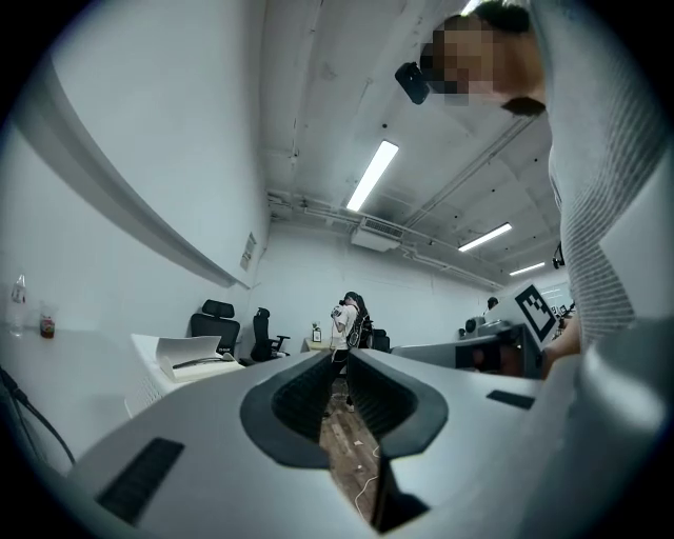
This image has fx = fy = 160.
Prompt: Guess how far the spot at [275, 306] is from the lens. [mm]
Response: 3108 mm.

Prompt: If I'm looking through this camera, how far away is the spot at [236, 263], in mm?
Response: 2071 mm.

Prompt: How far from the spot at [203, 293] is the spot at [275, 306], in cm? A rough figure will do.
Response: 168 cm.

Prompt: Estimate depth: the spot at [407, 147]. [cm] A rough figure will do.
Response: 192 cm.

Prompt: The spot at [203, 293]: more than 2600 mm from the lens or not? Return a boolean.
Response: False

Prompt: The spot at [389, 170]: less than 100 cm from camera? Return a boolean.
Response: False

